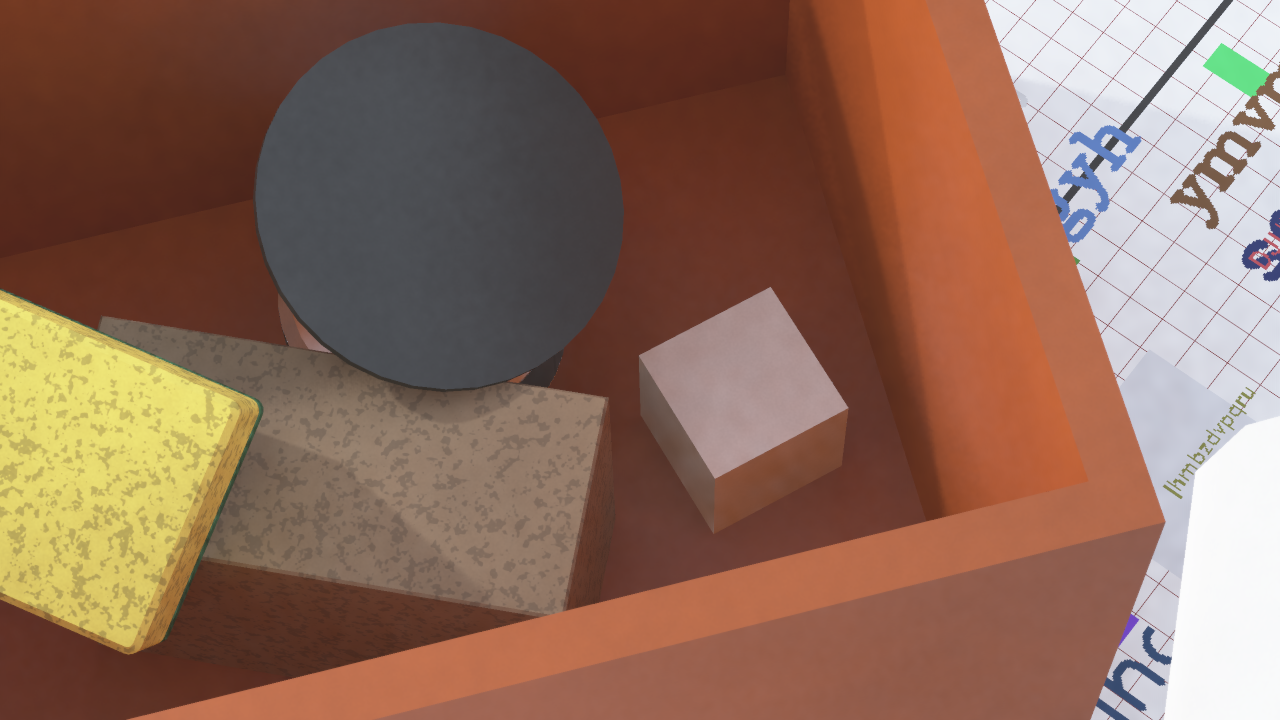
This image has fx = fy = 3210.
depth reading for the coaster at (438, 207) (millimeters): 872
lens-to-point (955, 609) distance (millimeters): 740
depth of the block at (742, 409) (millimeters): 921
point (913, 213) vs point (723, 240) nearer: point (913, 213)
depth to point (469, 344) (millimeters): 868
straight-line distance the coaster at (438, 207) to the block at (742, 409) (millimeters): 112
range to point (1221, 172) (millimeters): 1003
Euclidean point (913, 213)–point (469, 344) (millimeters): 124
